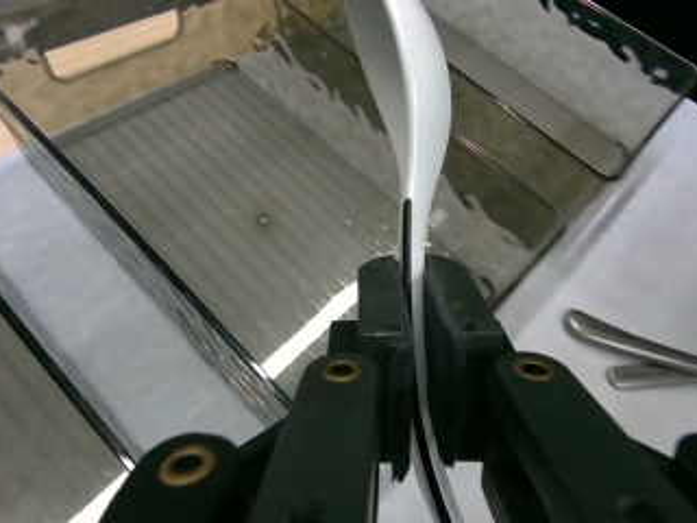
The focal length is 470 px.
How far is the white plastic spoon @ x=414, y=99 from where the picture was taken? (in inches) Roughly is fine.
3 inches
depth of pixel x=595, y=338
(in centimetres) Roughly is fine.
27 centimetres
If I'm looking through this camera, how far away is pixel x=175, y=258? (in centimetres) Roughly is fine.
26 centimetres
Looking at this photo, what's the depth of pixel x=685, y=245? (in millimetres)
328 millimetres
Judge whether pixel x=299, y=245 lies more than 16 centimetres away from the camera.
yes
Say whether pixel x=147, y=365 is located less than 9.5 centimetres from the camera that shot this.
no
